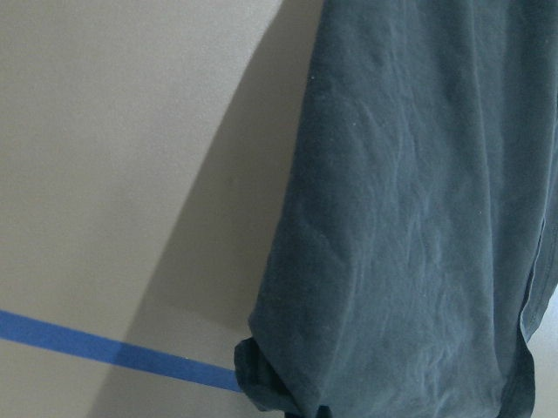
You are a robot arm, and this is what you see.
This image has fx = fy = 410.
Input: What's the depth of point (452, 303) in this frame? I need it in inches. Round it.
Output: 11 in
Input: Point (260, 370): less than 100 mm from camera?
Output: Nope
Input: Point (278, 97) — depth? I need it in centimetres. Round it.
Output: 20 cm
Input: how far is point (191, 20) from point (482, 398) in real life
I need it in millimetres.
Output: 344 mm
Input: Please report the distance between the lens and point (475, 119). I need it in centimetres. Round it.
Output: 26 cm
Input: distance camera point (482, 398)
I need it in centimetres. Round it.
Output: 33 cm
